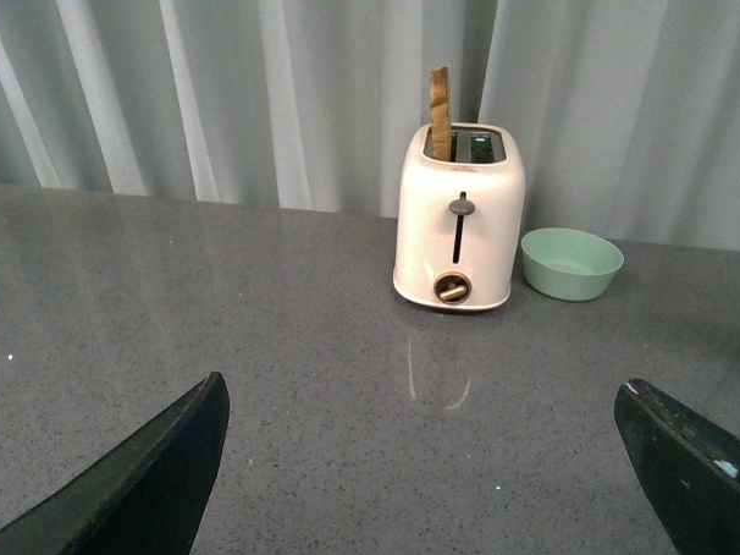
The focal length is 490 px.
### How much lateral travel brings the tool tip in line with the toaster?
Right by 2.9 inches

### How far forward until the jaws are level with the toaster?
Approximately 14.1 inches

